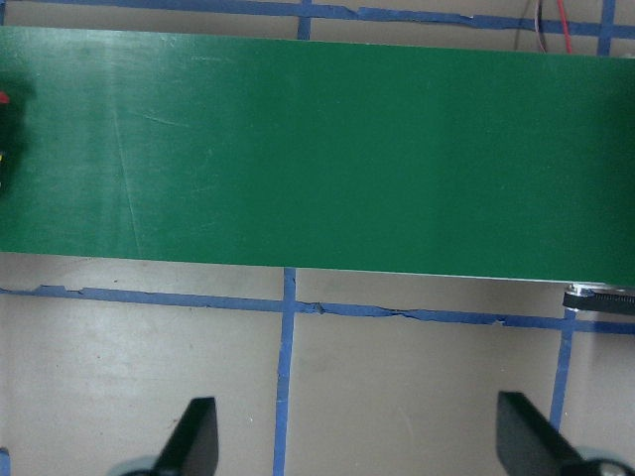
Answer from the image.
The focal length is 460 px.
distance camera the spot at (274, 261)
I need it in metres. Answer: 0.315
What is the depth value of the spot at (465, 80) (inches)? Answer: 11.8
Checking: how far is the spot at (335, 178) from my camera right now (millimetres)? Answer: 309
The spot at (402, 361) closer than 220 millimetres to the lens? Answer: No.
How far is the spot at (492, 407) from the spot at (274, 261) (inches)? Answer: 9.4
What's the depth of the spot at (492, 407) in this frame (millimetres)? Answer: 399
